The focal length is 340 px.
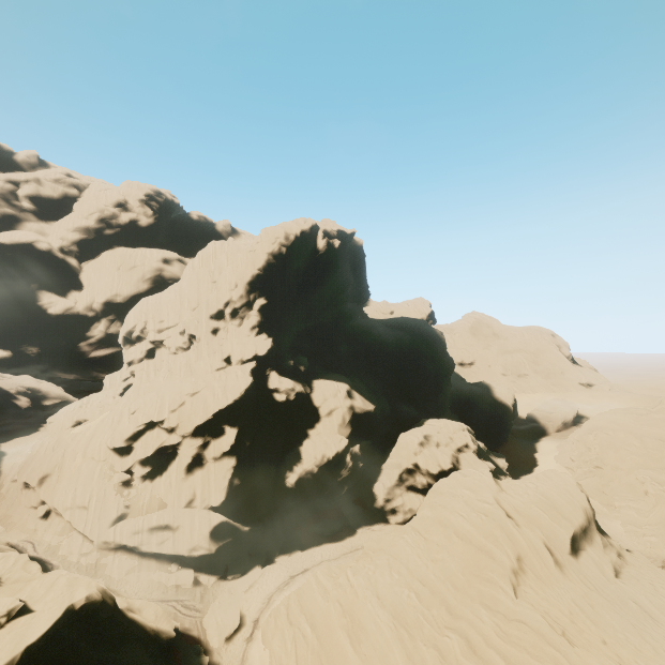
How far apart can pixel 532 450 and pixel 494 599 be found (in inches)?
2151

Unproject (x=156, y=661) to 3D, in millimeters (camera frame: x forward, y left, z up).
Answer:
(22357, 11553, -21634)

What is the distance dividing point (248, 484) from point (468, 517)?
25.0 meters

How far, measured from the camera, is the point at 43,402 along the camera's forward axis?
6586 cm

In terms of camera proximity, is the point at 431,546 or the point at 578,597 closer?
the point at 578,597

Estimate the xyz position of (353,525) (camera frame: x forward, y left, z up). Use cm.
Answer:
(4351, -270, -2462)

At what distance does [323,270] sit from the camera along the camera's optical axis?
52118 mm

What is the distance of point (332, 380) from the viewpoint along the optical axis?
2000 inches

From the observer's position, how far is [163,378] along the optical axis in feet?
174

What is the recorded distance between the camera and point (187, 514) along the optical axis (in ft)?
121

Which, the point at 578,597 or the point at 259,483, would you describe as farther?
the point at 259,483

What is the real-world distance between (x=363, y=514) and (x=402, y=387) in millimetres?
23742

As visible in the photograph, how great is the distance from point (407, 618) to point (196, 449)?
28.3 metres

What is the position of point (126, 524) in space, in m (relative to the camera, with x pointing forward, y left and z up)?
(36.05, 21.75, -20.31)

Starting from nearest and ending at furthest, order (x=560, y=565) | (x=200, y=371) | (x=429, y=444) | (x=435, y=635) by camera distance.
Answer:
(x=435, y=635), (x=560, y=565), (x=429, y=444), (x=200, y=371)

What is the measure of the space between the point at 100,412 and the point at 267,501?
32.3 meters

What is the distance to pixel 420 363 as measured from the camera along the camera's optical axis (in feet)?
209

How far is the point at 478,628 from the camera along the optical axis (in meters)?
19.2

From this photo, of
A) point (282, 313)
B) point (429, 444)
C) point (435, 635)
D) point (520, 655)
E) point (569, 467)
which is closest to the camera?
point (520, 655)

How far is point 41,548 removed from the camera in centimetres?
3511

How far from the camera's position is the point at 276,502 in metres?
41.1

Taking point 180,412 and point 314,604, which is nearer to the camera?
point 314,604

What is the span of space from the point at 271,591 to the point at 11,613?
22.2 metres
